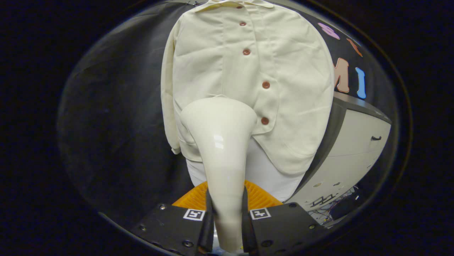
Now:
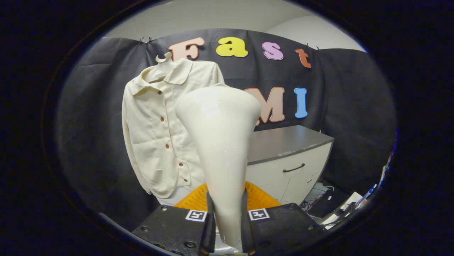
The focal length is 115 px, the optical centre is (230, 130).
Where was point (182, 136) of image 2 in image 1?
[278, 43]
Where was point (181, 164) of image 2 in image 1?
[267, 88]
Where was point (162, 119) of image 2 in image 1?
[244, 22]
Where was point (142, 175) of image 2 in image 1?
[170, 115]
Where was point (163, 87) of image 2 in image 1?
[245, 4]
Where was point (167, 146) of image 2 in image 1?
[248, 53]
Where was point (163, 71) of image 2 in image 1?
out of view
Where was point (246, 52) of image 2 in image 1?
out of view
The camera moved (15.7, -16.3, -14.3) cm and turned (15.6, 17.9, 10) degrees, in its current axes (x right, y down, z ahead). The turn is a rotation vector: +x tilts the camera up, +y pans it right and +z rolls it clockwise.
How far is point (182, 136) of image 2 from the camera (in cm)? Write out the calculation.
Same point in image 1: (278, 43)
Lens distortion: too large to triangulate
Estimated depth: about 33.2 cm
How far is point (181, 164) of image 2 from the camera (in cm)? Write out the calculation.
Same point in image 1: (267, 88)
Lens distortion: too large to triangulate
Estimated depth: about 34.3 cm
